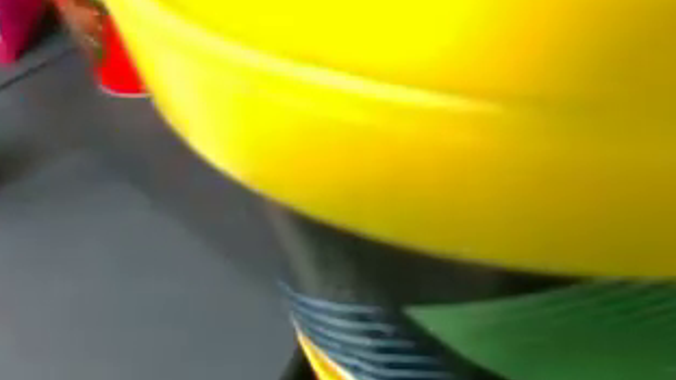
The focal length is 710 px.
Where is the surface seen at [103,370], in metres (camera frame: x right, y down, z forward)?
(-0.095, 0.076, 0.314)

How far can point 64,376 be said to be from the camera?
1.034ft

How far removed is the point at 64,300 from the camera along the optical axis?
348 millimetres

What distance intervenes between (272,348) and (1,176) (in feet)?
0.658

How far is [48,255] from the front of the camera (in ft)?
1.220

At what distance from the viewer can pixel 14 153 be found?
0.434 m

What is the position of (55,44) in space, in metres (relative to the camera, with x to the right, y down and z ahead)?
(-0.174, -0.090, 0.506)

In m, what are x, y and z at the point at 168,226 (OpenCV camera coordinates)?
(-0.081, 0.019, 0.373)

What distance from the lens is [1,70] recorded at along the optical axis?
19.80 inches

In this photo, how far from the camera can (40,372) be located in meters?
0.318

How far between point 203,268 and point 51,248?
0.258 feet

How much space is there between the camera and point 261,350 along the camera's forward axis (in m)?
0.307

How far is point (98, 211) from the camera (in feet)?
1.277

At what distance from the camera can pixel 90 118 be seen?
447mm
